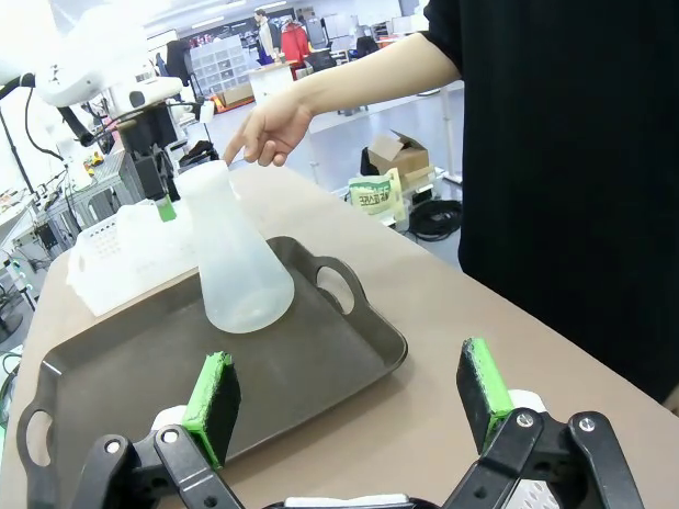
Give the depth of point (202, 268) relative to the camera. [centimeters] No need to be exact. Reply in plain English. Point (202, 268) lies at roughly 38 centimeters from the camera.
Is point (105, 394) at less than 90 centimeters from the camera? Yes
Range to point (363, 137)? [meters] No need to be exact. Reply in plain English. In camera coordinates, point (363, 137) has a depth of 3.98 meters.
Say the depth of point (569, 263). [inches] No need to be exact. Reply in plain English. The z-distance from the camera to point (569, 263) is 13 inches.
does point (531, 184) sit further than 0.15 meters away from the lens Yes
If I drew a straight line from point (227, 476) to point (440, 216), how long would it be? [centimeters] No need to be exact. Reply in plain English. A straight line from point (227, 476) to point (440, 216) would be 210 centimeters long.
